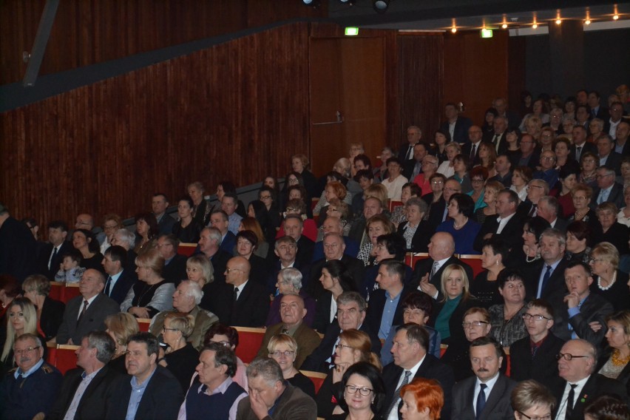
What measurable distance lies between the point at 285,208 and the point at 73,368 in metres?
3.53

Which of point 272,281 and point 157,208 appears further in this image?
point 157,208

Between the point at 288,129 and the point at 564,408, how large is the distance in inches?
298

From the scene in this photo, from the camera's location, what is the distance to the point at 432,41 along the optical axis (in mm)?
13820

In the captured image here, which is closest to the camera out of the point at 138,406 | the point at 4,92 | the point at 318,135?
the point at 138,406

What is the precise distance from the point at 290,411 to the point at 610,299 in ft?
7.88

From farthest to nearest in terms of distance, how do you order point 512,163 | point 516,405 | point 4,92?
point 512,163
point 4,92
point 516,405

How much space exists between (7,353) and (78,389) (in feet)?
3.00

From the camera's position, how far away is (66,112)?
28.2 feet

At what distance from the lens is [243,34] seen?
421 inches

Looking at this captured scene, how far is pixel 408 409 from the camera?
394 centimetres

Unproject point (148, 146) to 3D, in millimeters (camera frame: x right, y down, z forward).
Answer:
(-1825, -692, 9555)

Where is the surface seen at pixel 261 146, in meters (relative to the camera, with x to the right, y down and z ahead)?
(-0.68, -0.80, 11.11)

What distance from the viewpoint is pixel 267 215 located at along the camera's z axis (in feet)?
27.7

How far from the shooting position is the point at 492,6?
409 inches

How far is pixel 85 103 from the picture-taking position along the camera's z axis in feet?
28.9

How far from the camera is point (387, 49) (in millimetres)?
12383

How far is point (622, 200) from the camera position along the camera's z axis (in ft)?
25.1

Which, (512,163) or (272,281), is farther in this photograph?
(512,163)

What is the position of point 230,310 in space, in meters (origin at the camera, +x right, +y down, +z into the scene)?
(-0.60, 0.72, 6.21)

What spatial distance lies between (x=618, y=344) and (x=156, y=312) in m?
3.15

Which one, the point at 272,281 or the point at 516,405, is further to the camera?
the point at 272,281

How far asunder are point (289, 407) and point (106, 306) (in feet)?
7.66
